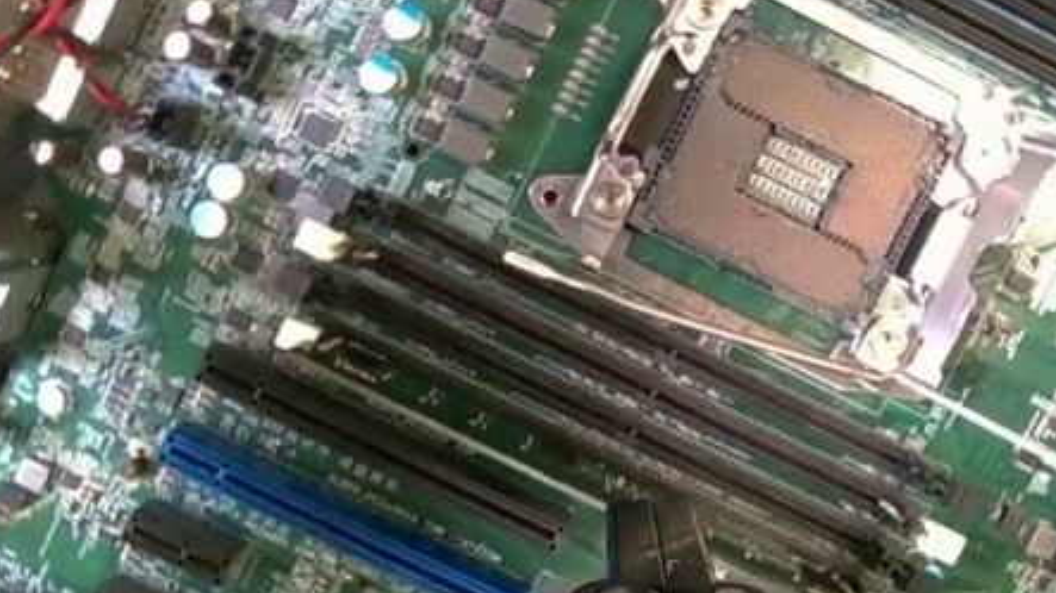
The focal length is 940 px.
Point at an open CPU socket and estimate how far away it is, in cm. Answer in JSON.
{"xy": [787, 158], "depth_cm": 21.1}
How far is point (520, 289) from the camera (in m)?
0.211
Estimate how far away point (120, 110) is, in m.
0.211
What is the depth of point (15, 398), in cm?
21.8
